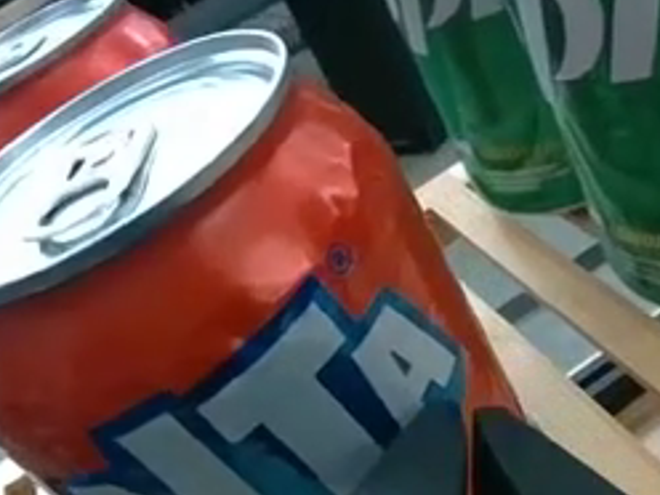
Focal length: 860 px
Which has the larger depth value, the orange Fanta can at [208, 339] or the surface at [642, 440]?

the surface at [642, 440]

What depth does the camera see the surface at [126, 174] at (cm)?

11.1 cm

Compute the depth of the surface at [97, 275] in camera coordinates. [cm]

10.2 cm

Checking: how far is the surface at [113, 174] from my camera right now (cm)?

11.3 cm

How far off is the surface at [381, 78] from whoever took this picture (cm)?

233.1 cm

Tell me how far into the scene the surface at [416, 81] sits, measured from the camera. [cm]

228.6 cm

